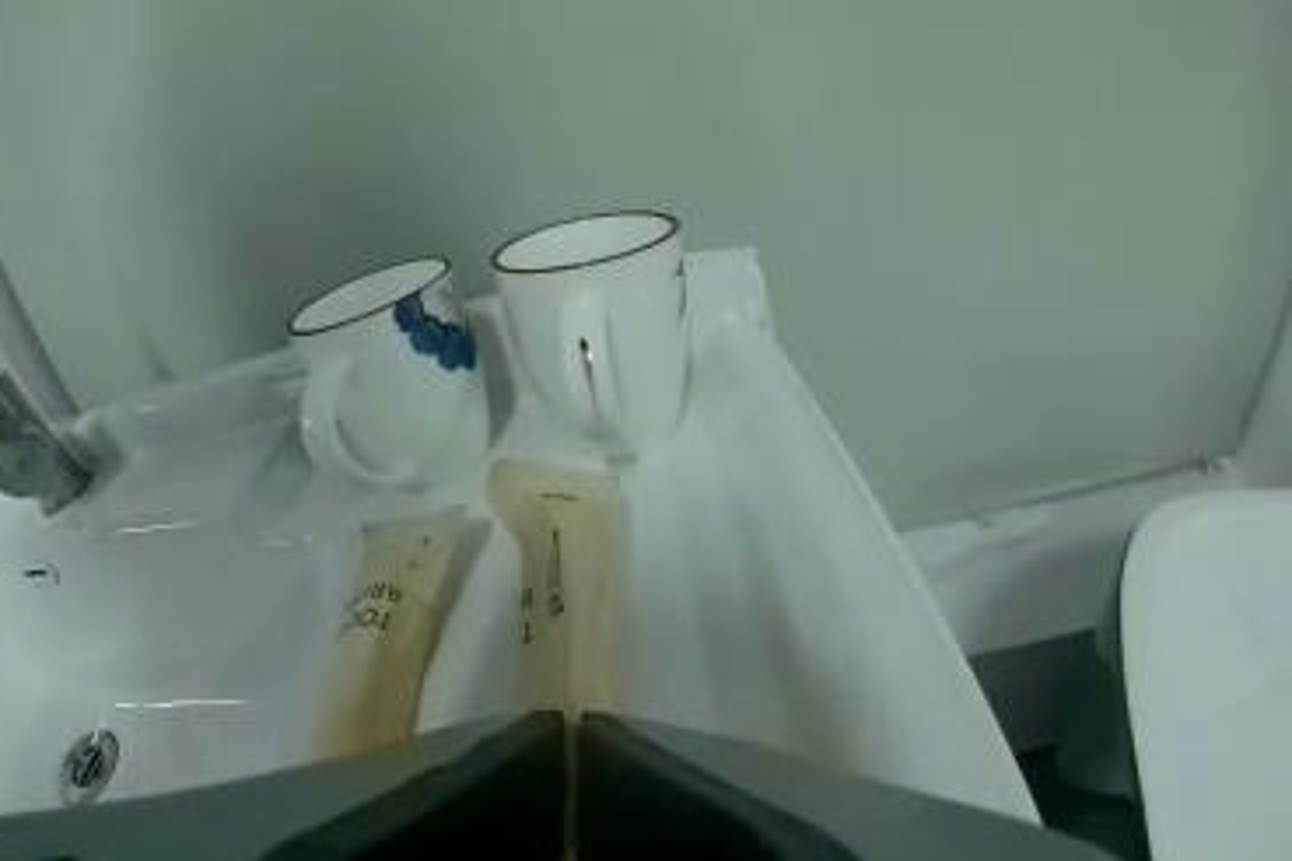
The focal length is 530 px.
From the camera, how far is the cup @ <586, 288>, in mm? It's about 183mm away.
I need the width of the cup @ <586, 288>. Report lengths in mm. I'd estimate 69mm.
